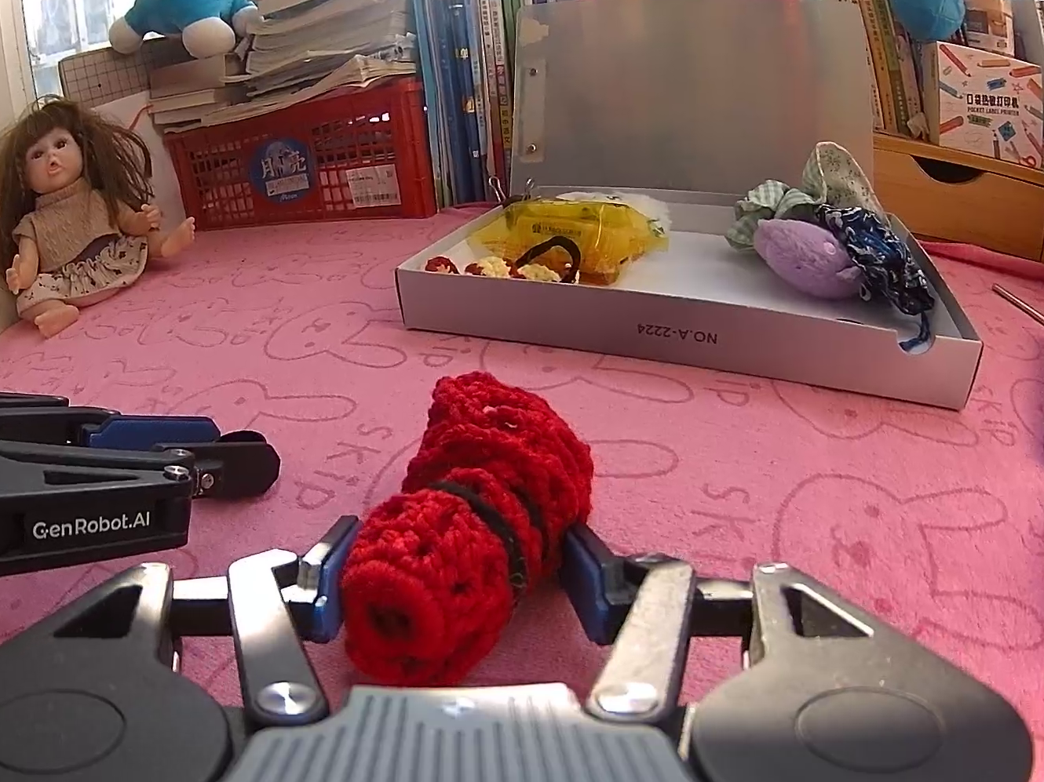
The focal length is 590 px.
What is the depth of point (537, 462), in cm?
13.0
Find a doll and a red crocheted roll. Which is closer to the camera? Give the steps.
Doll: at (74, 213), depth ≈ 48.7 cm
Red crocheted roll: at (467, 535), depth ≈ 11.3 cm
Depths: 11.3 < 48.7
Closer to the camera: red crocheted roll
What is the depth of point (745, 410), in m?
0.222
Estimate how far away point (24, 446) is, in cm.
13.0
